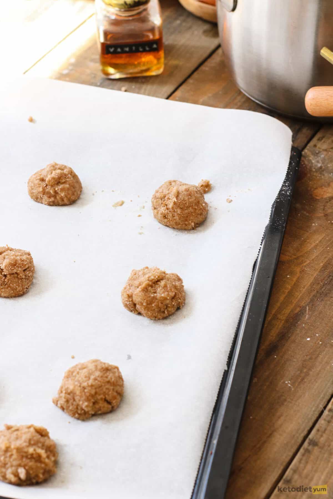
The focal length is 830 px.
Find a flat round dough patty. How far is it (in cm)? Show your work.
Pixel: (90, 389)
Edge pixels: (55, 404), (121, 376)
Apparent size = sqrt((121 - 55)^2 + (404 - 376)^2) = 72 px
Real size ≈ 4.5 cm
Distance = focal length * real size / apparent size = 830 * 4.5 / 72 = 51.9 cm
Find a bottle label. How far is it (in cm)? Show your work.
Pixel: (131, 48)
Edge pixels: (105, 50), (158, 46)
Apparent size = sqrt((158 - 105)^2 + (50 - 46)^2) = 53 px
Real size ≈ 4.5 cm
Distance = focal length * real size / apparent size = 830 * 4.5 / 53 = 70.5 cm
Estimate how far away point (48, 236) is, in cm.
60.4
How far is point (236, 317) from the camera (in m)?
0.546
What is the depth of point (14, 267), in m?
0.567
